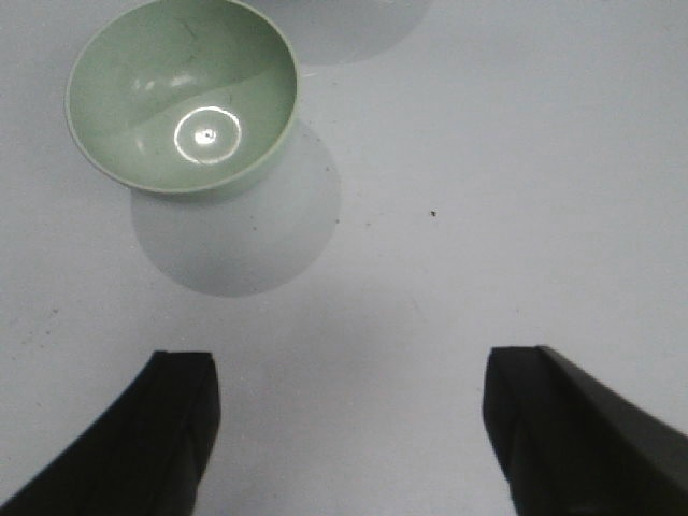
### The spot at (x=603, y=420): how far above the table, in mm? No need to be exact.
Roughly 232 millimeters

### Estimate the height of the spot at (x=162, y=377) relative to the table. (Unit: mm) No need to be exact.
Roughly 214 millimeters

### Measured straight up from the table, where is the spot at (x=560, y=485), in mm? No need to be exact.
Roughly 234 millimeters

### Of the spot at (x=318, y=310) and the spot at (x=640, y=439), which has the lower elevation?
The spot at (x=318, y=310)

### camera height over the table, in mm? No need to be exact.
Roughly 319 millimeters

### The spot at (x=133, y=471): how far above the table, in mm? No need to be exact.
Roughly 232 millimeters

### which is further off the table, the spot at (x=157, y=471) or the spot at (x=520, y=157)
The spot at (x=157, y=471)

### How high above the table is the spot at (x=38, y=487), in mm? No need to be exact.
Roughly 236 millimeters

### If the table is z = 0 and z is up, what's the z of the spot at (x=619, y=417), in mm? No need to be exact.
Roughly 233 millimeters

